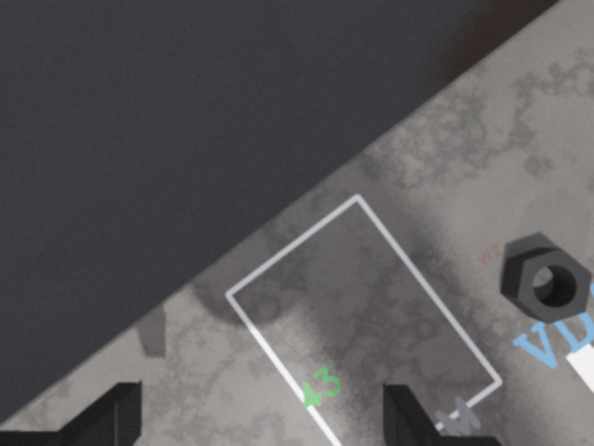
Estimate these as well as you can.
Query: I want to know how far the nut is from the camera. I need it in meters.
Result: about 0.184 metres
Query: what sideways move puts the gripper in line with the nut? I need it in meters.
Result: right: 0.148 metres
Query: Which side would I find the spot at (368, 423) on relative to my fingers, left or right?
Result: right
Query: How far past the fingertips, in the pointing direction, is the spot at (368, 423)? I need it in meters.
Result: about 0.039 metres
Query: Tell me whether the spot at (564, 23) is left or right of the end effector.
Result: right
Query: Relative to my gripper, is the spot at (584, 254) on the left or the right?
Result: right
Query: Give me the depth of the spot at (584, 254). I need it in meters.
Result: about 0.192 metres
Query: In the wrist image, what vertical offset does the spot at (584, 254) have from the end effector's pointing axis? I need it in meters.
Result: up: 0.063 metres
